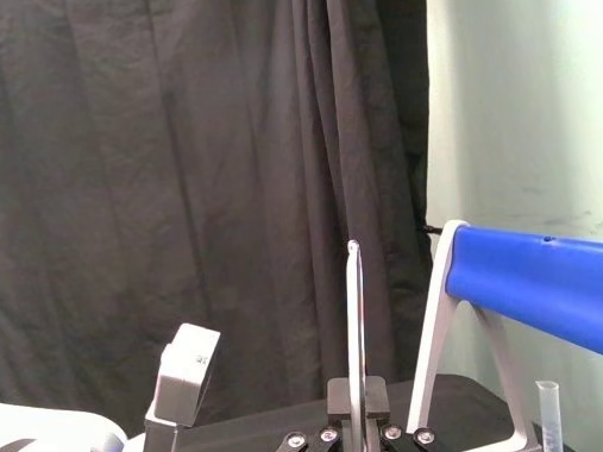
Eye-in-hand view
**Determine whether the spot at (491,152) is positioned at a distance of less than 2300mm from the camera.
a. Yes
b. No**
a

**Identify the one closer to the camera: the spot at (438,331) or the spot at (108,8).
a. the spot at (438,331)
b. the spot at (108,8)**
a

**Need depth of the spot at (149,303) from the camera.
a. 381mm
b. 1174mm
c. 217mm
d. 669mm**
b

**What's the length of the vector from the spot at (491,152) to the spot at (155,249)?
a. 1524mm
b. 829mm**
b

